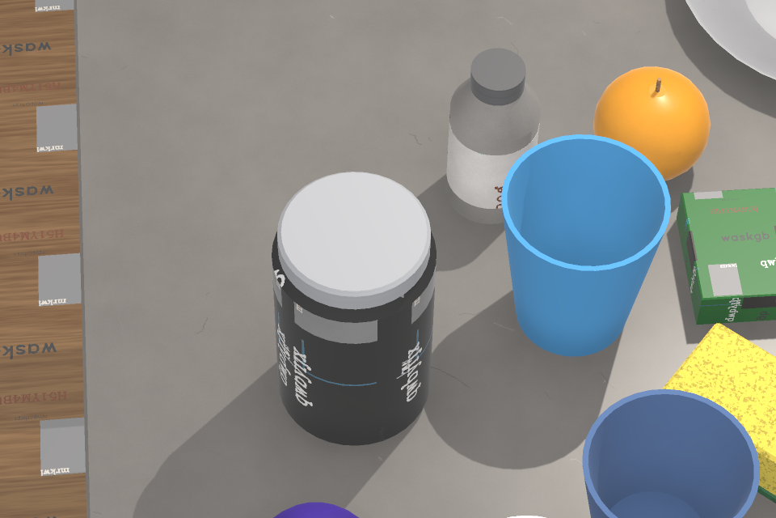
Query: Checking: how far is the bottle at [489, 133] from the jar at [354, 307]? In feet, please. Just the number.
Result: 0.6
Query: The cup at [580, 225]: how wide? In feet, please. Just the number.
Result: 0.3
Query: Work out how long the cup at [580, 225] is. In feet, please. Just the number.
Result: 0.4
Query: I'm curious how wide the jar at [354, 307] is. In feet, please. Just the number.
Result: 0.3
